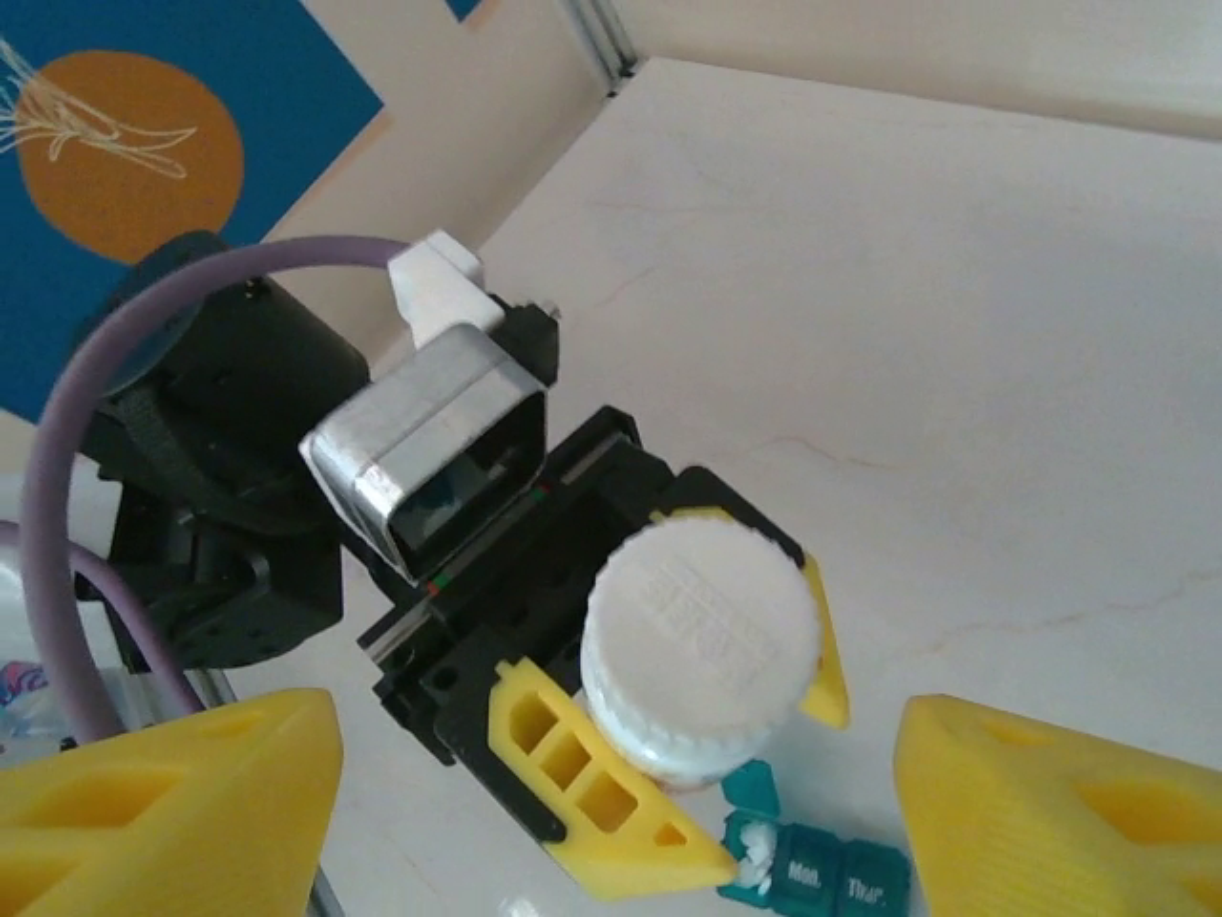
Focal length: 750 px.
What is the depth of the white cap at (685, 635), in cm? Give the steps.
Physical size ≈ 3.9 cm
Edge pixels: (609, 559), (776, 726)
Apparent size = √((776 − 609)² + (726 − 559)²) = 236 px
Depth = focal length × physical size / apparent size = 750 × 3.9 / 236 = 12.4 cm
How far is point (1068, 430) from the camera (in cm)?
40.7
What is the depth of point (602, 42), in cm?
79.6
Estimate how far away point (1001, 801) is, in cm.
7.0
